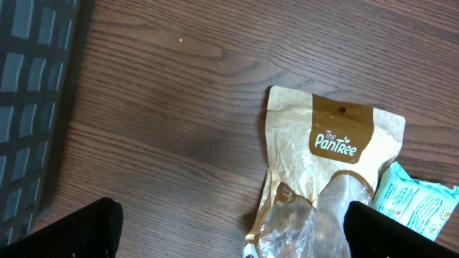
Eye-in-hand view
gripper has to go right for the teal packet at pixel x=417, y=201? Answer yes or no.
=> Yes.
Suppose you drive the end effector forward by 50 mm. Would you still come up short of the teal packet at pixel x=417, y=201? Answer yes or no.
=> Yes.
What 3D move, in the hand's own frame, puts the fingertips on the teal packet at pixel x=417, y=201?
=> Right by 194 mm, then down by 100 mm, then forward by 112 mm.
